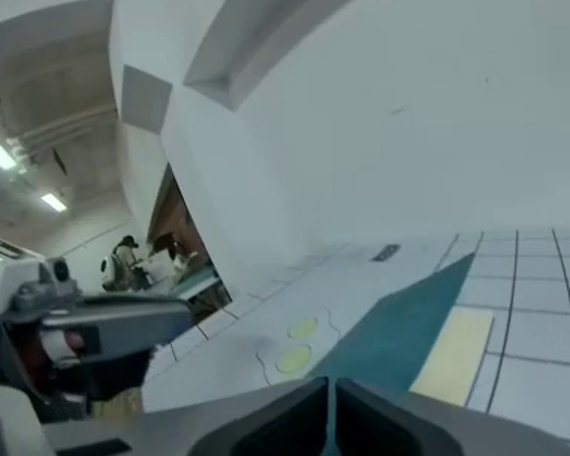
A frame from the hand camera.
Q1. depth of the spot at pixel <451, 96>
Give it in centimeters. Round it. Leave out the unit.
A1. 32

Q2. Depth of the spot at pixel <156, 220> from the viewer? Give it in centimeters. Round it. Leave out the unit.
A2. 285

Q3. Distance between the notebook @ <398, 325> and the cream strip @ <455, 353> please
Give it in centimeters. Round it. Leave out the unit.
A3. 7

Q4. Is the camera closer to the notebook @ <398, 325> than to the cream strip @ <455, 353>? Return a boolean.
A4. false

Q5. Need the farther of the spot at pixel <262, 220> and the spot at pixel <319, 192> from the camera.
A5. spot at pixel <262, 220>

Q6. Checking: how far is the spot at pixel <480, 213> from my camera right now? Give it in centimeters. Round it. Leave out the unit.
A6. 34

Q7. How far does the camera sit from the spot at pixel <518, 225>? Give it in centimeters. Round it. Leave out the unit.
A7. 28

